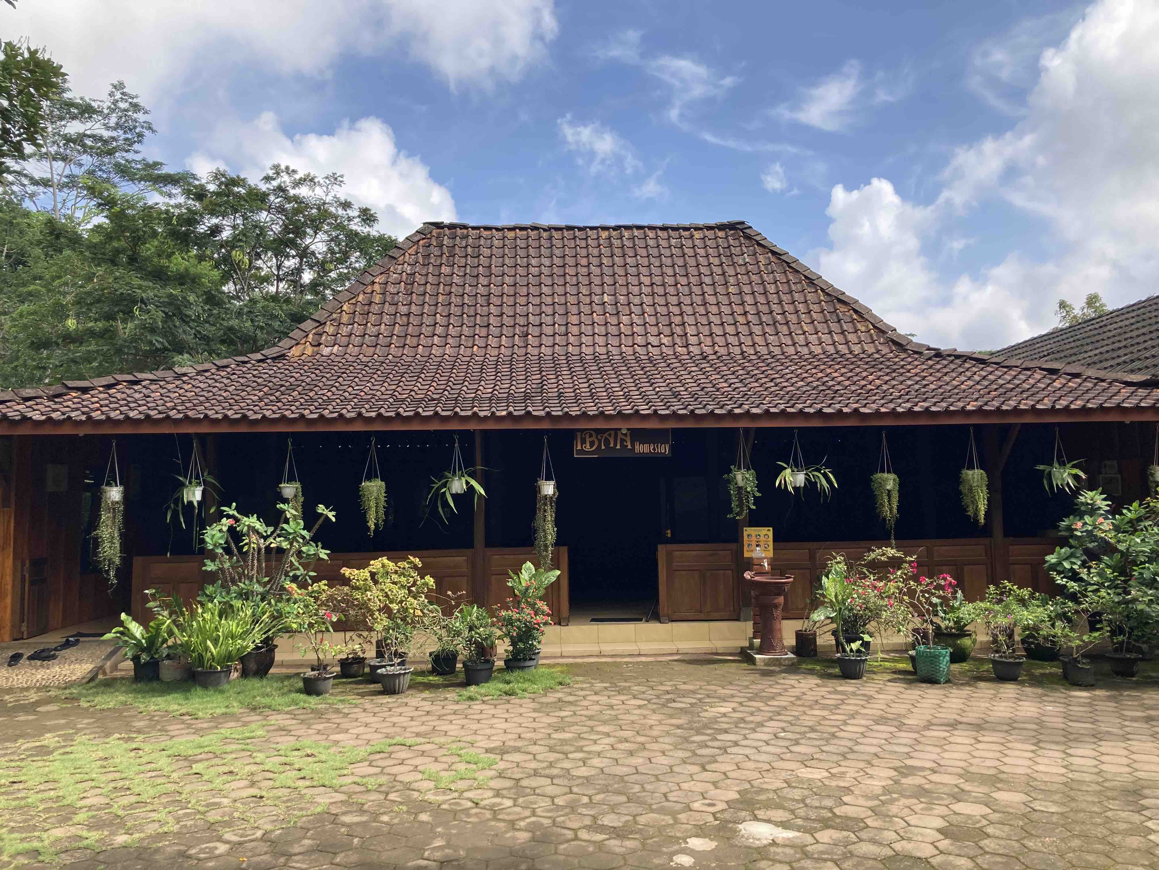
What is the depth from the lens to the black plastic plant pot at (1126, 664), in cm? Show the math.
Edges: (1106, 657), (1142, 657)
Real size parallel to the image plane ≈ 36.8 cm
Size in pixels = 1142 - 1106 = 36 px
Focal length ≈ 760 px
Depth = focal length * real size / size in pixels = 760 * 36.8 / 36 = 776.9 cm
